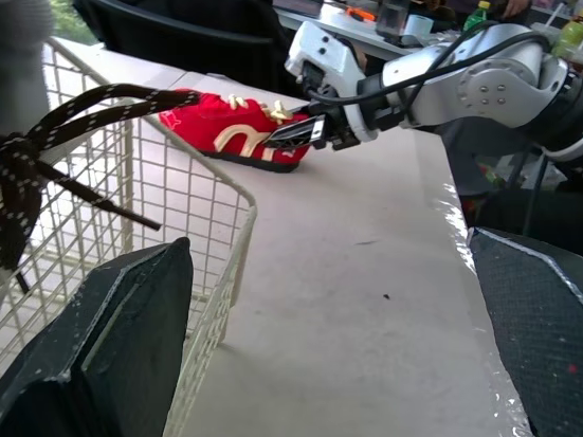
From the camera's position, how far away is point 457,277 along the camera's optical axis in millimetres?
370

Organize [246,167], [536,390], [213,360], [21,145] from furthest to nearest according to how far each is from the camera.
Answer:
[246,167] > [213,360] > [21,145] > [536,390]

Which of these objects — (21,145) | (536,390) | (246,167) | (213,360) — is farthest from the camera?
(246,167)

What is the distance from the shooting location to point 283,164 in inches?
17.81

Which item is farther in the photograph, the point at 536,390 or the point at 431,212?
the point at 431,212

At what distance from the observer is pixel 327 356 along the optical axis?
0.279m

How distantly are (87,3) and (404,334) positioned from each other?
30.48 inches

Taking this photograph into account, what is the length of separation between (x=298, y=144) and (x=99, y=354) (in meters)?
0.375

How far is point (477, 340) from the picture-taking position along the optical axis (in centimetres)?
31.6

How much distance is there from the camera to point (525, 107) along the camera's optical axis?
32.0cm

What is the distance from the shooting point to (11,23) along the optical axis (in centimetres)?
12.7

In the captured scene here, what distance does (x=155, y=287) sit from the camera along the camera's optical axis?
0.073 metres

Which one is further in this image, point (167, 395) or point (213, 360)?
point (213, 360)

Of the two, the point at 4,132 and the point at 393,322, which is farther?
the point at 393,322

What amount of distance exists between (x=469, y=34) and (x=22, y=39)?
310 mm

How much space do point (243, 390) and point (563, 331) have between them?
0.691 feet

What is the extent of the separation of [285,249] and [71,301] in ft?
0.969

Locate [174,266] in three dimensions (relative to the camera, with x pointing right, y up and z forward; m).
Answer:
(-0.024, -0.010, 0.085)

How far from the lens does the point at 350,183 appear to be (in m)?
0.472

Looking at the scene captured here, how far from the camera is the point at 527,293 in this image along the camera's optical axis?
76 mm

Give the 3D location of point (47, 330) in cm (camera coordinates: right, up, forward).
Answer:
(-3.6, -1.7, 6.1)

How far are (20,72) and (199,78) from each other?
1.657 ft

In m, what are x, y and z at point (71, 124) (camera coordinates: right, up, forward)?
(-0.072, 0.031, 0.136)
